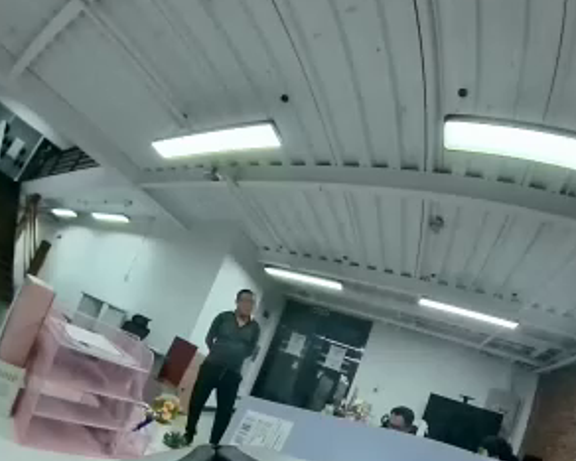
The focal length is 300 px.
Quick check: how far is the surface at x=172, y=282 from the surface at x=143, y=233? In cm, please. It's about 131 centimeters.
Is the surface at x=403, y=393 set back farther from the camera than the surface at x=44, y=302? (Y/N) Y
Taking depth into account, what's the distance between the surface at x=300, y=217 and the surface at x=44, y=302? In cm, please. About 332 centimeters apart.
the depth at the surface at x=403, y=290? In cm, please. 404 centimeters.
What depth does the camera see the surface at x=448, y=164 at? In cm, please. About 230 centimeters from the camera.
